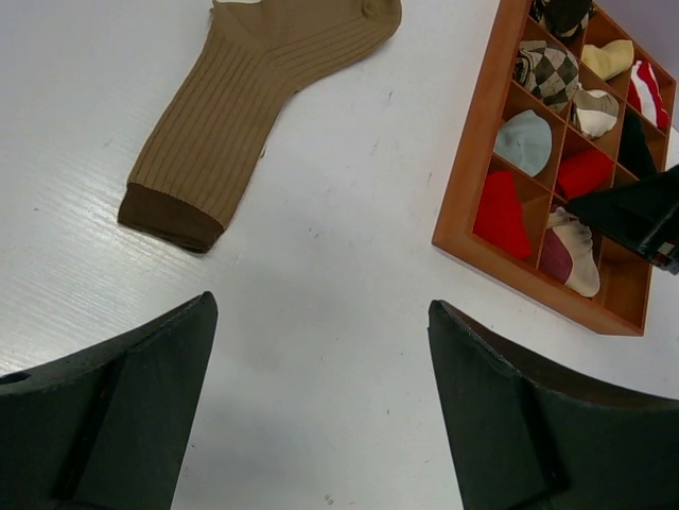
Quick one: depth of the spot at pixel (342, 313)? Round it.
35 centimetres
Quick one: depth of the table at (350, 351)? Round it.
35 centimetres
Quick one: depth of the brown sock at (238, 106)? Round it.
33 centimetres
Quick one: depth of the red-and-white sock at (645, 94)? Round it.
50 centimetres
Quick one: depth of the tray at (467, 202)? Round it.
37 centimetres
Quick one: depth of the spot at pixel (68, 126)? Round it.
28 centimetres
